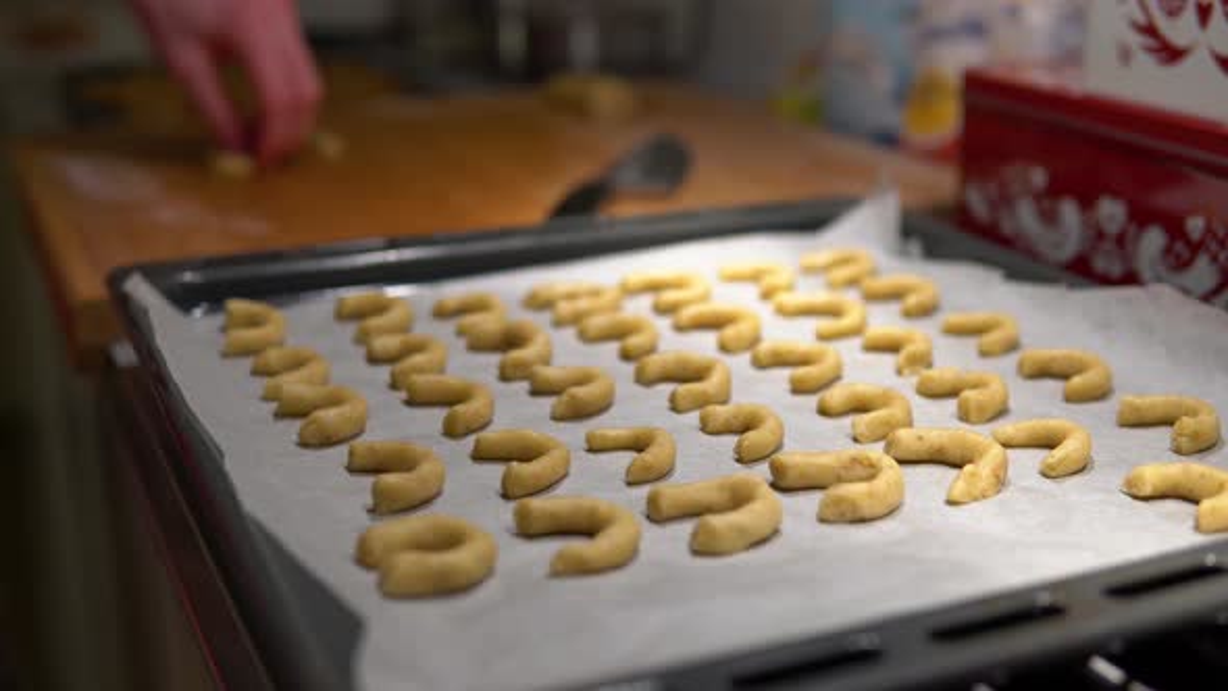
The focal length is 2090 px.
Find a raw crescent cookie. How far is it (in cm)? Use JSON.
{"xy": [427, 554], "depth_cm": 73.4}
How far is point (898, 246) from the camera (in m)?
1.05
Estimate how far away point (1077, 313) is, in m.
0.93
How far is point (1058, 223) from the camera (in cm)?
100.2
